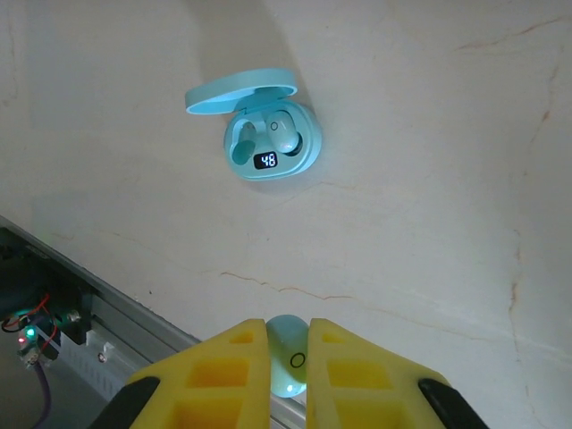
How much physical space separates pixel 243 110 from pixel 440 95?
0.099 metres

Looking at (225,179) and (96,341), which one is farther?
(96,341)

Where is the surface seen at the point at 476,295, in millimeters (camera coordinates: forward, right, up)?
(161, 89, -37)

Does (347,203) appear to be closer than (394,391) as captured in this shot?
No

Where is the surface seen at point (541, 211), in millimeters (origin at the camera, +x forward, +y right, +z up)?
(143, 105, 1)

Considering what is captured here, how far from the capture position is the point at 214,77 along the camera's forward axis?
0.732ft

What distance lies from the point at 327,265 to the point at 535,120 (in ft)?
0.388

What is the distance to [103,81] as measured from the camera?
286 millimetres

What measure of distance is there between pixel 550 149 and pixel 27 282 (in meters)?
0.448

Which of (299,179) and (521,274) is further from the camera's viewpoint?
(299,179)

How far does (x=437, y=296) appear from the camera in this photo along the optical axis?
6.70 inches

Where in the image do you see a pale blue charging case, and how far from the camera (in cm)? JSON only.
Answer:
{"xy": [269, 134], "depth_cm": 18.1}

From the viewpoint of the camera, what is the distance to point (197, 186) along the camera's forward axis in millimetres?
246

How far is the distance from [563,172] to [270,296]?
0.164 metres

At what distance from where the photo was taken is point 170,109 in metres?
0.249

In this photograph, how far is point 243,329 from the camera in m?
0.084

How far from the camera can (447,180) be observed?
0.526 feet

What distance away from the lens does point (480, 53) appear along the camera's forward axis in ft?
0.478

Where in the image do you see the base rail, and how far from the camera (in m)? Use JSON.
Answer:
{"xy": [135, 308], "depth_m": 0.311}
